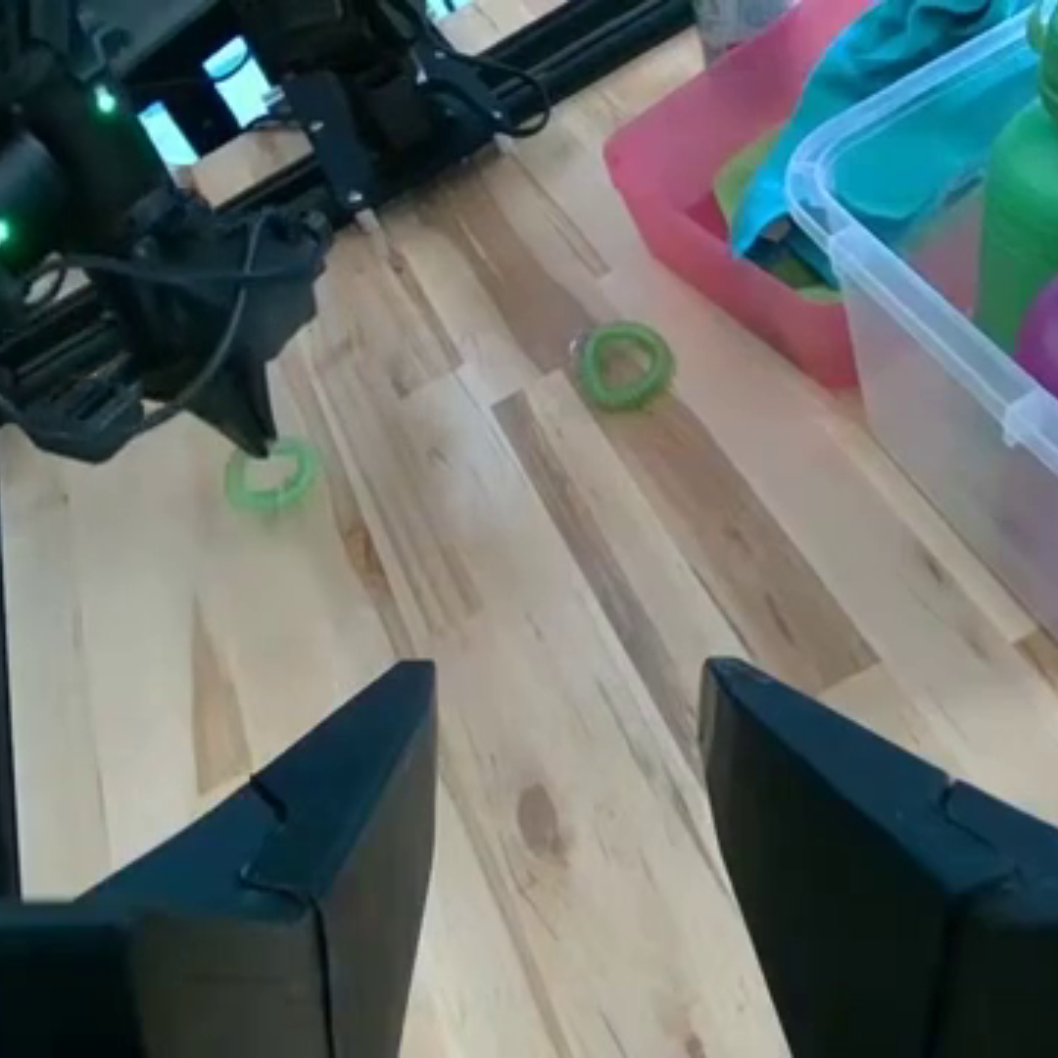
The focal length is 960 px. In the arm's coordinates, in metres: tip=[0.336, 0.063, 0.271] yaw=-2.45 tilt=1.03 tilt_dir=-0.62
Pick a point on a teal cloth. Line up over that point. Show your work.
Teal cloth: at (906, 163)
Spot straight below the gripper: (851, 1029)
Offset right in the image ≈ 0.088 m
Offset up in the image ≈ 0.266 m
Image right, in the arm's axes = (cos(yaw), sin(yaw)) = (cos(-2.45), sin(-2.45)) = (-0.770, -0.638)
Image up, in the arm's axes = (-sin(yaw), cos(yaw)) = (0.638, -0.770)
Move = offset right * image right + offset up * image up = 0.088 * (-0.770, -0.638) + 0.266 * (0.638, -0.770) = (0.102, -0.261) m
New position = tip + move = (0.336, 0.063) + (0.102, -0.261) = (0.438, -0.198) m
Length of the move = sqrt(0.102^2 + (-0.261)^2) = 0.280 m
Lined up before the move (within 0.02 m)? 0.280 >= 0.02, so no
